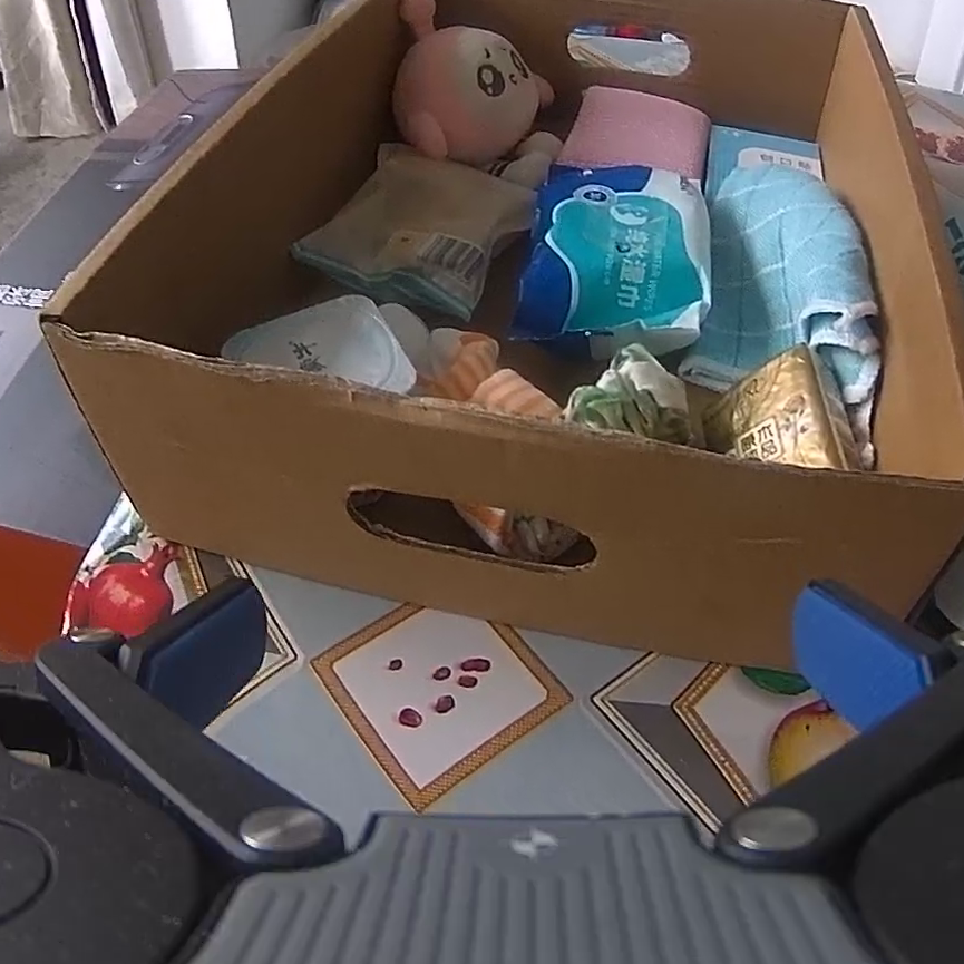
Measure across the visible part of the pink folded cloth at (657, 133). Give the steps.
True size ≈ 8.6 cm
Edges: (573, 123), (707, 140)
Size in pixels = √((707 - 573)² + (140 - 123)²) = 135 px
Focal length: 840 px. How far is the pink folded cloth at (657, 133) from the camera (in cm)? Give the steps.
Depth = focal length · true size / size in pixels = 840 · 8.6 / 135 = 53.5 cm
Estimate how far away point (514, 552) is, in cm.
31.4
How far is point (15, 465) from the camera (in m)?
0.419
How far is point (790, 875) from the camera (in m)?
0.054
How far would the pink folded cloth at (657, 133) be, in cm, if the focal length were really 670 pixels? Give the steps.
Depth = focal length · true size / size in pixels = 670 · 8.6 / 135 = 42.7 cm
